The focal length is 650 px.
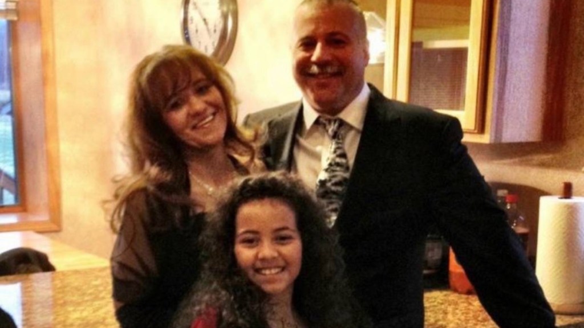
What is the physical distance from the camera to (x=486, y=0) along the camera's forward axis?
5.09 ft

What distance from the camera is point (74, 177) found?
3.59m

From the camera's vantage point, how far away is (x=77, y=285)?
1.94 meters

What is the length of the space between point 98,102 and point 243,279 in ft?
9.42

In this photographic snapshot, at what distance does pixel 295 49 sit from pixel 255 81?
1.26m

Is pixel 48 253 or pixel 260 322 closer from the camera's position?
pixel 260 322

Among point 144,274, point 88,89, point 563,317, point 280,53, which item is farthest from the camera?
point 88,89

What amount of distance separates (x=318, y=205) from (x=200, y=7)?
1.90m

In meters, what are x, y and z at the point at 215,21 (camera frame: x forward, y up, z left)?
(2.66, 0.59, 0.31)

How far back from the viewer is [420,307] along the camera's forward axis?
4.26 ft

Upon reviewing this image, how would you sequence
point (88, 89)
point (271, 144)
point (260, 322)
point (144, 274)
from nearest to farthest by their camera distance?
point (260, 322)
point (144, 274)
point (271, 144)
point (88, 89)

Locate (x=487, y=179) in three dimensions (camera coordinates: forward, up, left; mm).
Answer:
(1933, -45, -585)

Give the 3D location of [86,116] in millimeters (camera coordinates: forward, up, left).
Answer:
(3588, 265, 1140)

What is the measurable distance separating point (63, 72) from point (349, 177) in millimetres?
2696

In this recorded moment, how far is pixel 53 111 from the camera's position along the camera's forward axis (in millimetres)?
3506

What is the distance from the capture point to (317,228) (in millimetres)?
1043

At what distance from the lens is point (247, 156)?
4.20 ft

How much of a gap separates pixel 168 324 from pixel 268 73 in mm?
1577

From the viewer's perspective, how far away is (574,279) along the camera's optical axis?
1.64 meters

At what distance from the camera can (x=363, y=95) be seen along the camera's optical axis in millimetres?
1320

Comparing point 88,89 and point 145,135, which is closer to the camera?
point 145,135

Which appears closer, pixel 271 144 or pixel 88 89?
pixel 271 144

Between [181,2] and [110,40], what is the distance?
74cm
